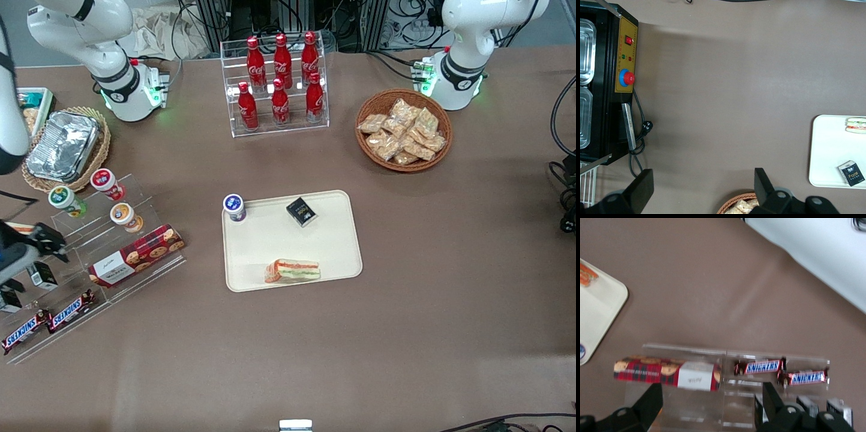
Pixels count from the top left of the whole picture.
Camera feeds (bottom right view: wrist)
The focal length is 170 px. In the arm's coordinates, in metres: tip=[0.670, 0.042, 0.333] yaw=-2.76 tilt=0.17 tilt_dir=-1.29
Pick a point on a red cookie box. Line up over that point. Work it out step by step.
Red cookie box: at (667, 374)
Going straight down, the gripper lands at: (720, 349)
Gap right in the image ≈ -0.116 m
Gap up in the image ≈ -0.044 m
Image right, in the arm's axes = (cos(yaw), sin(yaw)) = (cos(-2.76), sin(-2.76)) = (-0.928, -0.372)
Image up, in the arm's axes = (-sin(yaw), cos(yaw)) = (0.372, -0.928)
Move = gap right × image right + gap up × image up = -0.116 × (-0.928, -0.372) + (-0.044) × (0.372, -0.928) = (0.091, 0.084) m
New position = tip + move = (0.670, 0.042) + (0.091, 0.084) = (0.761, 0.126) m
Distance to move = √(0.091² + 0.084²) = 0.124 m
Lined up before the move (within 0.02 m)? 0.124 ≥ 0.02, so no
